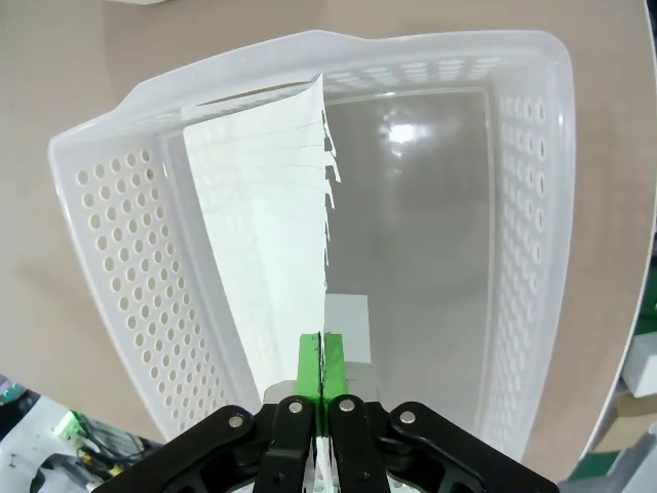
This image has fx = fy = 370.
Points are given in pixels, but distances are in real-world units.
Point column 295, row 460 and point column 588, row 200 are 0.177 m apart.
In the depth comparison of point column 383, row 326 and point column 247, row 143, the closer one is point column 247, row 143.
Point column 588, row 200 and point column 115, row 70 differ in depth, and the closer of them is point column 588, row 200.
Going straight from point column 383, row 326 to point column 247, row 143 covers 0.127 m.
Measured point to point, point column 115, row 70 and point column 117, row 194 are 0.091 m apart.
